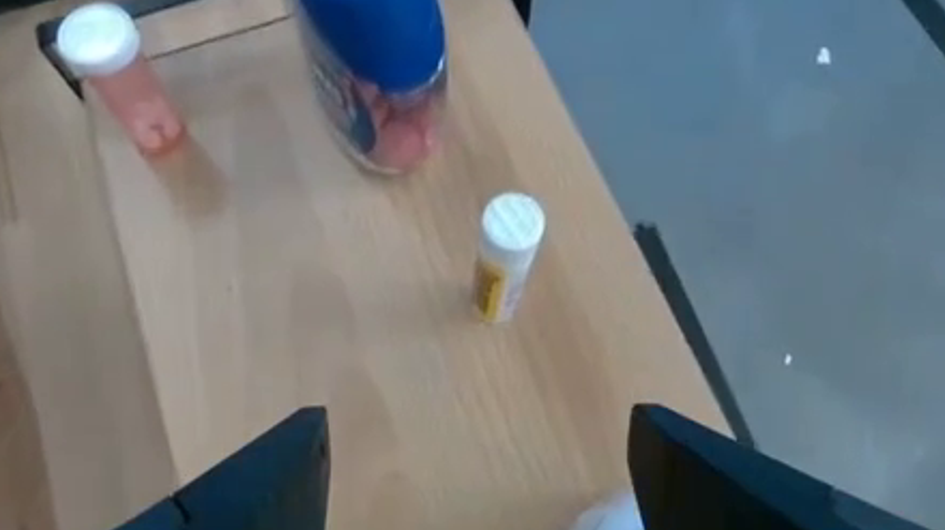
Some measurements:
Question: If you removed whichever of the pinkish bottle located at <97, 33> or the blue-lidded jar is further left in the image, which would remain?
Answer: the blue-lidded jar

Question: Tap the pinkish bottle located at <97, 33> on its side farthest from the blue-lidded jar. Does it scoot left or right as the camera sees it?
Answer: right

